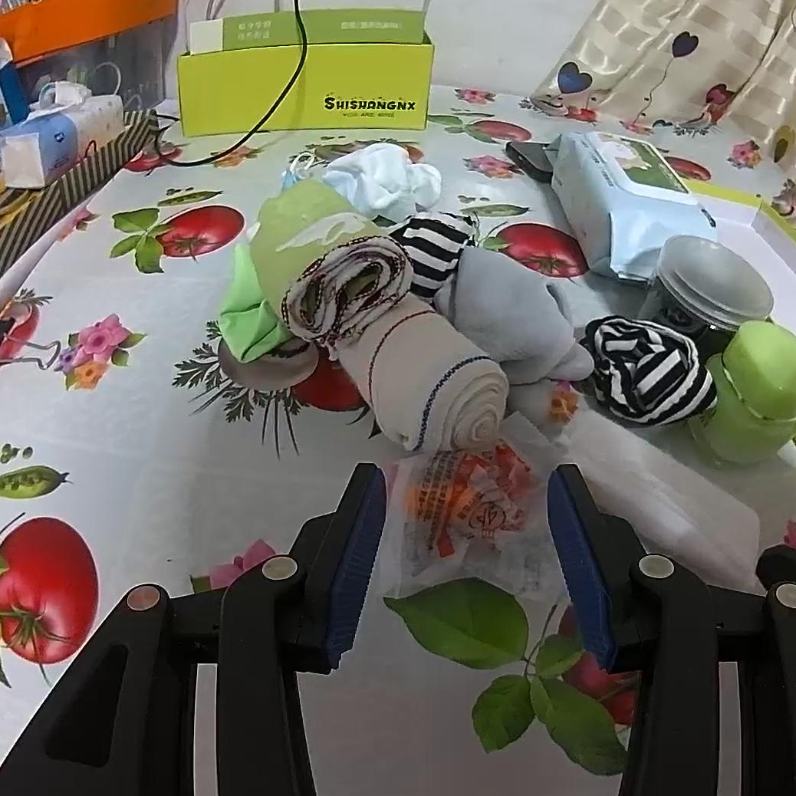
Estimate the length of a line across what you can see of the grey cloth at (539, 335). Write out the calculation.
Physical span ≈ 8.4 cm
Endpoints: (460, 256), (582, 379)
Span in pixels = √((582 - 460)² + (379 - 256)²) = 173 px
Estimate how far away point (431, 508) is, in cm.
15.6
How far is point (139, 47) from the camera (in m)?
0.415
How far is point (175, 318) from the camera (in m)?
0.230
